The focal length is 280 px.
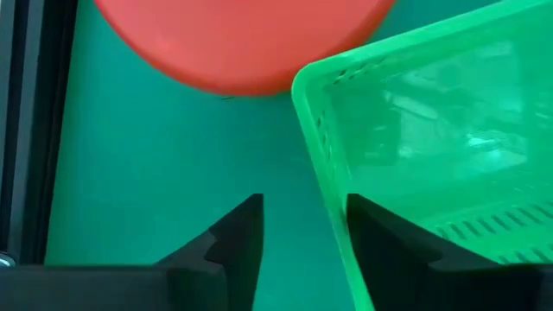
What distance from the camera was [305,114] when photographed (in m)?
0.088

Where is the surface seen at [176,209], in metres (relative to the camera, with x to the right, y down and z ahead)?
(-0.060, 0.031, 0.165)

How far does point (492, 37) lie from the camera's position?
0.128m

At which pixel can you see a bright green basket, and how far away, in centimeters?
[432, 130], 14.4 centimeters

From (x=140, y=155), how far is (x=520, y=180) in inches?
8.22

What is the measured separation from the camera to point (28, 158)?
0.145 meters

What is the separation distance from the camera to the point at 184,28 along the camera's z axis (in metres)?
0.112

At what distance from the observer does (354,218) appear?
94 millimetres

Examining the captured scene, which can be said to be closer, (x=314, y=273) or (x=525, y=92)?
(x=525, y=92)

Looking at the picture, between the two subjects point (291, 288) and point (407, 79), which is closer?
point (407, 79)

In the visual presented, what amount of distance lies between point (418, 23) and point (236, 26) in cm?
8.7

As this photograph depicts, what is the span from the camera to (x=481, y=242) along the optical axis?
5.42 inches

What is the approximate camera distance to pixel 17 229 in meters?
0.157

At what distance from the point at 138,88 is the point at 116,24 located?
3.9 centimetres

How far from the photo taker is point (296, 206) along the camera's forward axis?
0.529ft

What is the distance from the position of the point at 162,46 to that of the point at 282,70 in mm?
50

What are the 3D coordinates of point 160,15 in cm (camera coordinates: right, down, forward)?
(-4.7, -5.7, 11.1)
